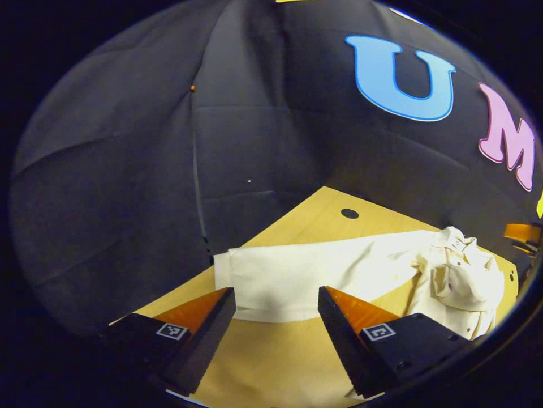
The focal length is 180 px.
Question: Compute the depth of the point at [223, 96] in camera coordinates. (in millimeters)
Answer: roughly 489 millimeters

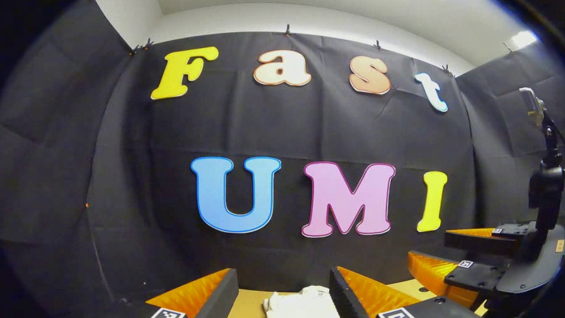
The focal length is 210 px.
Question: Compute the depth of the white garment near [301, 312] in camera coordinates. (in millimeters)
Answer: roughly 475 millimeters

